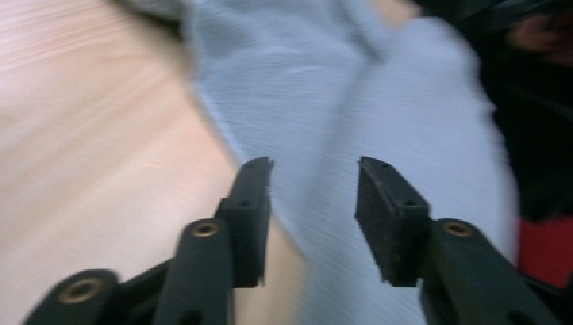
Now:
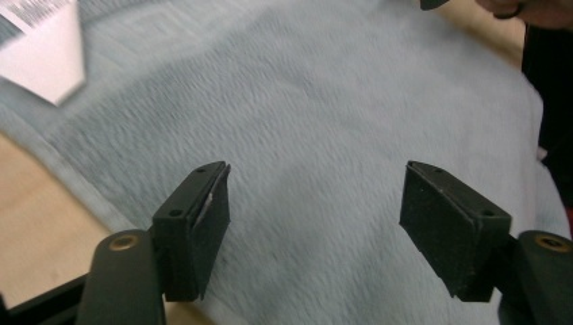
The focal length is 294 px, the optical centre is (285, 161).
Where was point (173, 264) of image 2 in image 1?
on the gripper
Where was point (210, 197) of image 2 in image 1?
on the gripper
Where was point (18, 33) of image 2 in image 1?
out of view
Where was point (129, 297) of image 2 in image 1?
on the gripper
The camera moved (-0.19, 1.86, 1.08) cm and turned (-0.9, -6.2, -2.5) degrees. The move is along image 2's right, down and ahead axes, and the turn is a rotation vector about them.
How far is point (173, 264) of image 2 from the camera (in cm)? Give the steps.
Match in image 1: it moves with the camera, so can't triangulate
Depth: about 6.8 cm
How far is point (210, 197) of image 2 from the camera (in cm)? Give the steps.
Match in image 1: it moves with the camera, so can't triangulate
Depth: about 8.1 cm
